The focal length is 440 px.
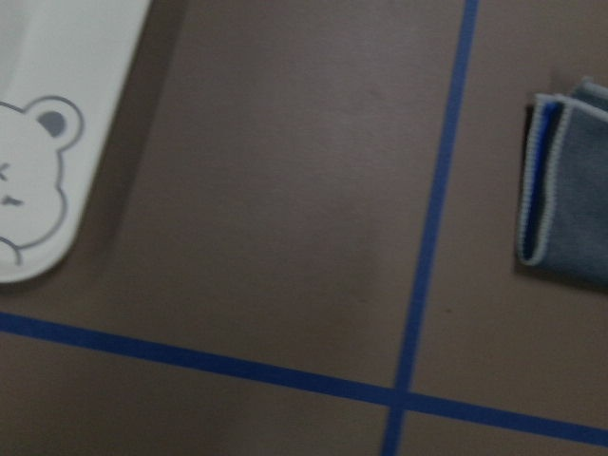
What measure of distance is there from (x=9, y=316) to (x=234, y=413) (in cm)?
13.5

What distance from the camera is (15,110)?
256mm

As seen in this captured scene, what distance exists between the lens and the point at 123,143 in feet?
0.860

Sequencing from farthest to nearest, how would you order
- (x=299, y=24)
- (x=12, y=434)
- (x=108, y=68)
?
(x=299, y=24)
(x=108, y=68)
(x=12, y=434)

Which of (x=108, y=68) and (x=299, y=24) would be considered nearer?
(x=108, y=68)

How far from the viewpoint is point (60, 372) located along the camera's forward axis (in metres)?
0.239

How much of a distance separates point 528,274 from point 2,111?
0.336 metres

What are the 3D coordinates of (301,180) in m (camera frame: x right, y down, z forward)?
(-0.002, -0.028, 0.273)

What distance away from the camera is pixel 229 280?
258 mm

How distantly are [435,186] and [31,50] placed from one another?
0.860 feet

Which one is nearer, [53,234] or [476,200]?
[53,234]

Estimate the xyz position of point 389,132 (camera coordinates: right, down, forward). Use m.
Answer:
(0.055, -0.061, 0.285)

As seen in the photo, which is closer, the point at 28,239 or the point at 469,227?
the point at 28,239

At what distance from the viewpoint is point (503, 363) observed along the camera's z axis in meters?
0.271

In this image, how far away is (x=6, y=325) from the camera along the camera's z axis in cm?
23.9

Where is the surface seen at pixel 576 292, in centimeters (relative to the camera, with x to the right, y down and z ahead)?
(17.6, 4.2, 28.4)

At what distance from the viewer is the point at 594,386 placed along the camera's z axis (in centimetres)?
27.6

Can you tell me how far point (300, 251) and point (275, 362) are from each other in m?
0.066

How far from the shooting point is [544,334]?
277mm

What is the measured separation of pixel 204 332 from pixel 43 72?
18.3 cm

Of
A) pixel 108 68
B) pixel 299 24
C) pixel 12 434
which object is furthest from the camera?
pixel 299 24

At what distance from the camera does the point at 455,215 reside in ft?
0.925

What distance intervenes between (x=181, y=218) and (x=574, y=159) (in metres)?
0.253
